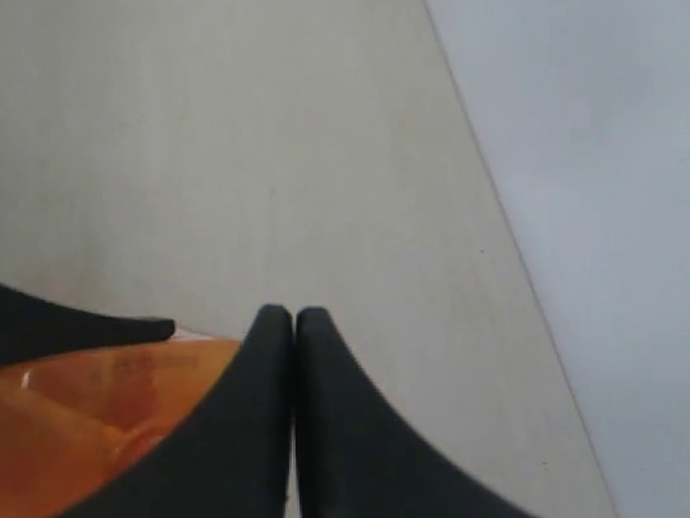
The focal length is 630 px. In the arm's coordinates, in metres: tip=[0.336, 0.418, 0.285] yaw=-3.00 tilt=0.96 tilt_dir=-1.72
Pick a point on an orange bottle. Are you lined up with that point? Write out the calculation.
Orange bottle: at (97, 416)
Spot straight below the gripper: (102, 481)
Gap right in the picture ~ -0.026 m
Gap up in the picture ~ -0.001 m
Picture right, in the arm's axes = (cos(yaw), sin(yaw)) = (cos(-3.00), sin(-3.00)) = (-0.990, -0.141)
Picture up, in the arm's axes = (-sin(yaw), cos(yaw)) = (0.141, -0.990)
Move = gap right * picture right + gap up * picture up = -0.026 * (-0.990, -0.141) + (-0.001) * (0.141, -0.990) = (0.026, 0.005) m
Target = tip + move = (0.336, 0.418) + (0.026, 0.005) = (0.362, 0.423) m
Length of the move = sqrt(0.026**2 + 0.005**2) = 0.026 m
Lined up (within 0.02 m)? 0.026 >= 0.02, so no
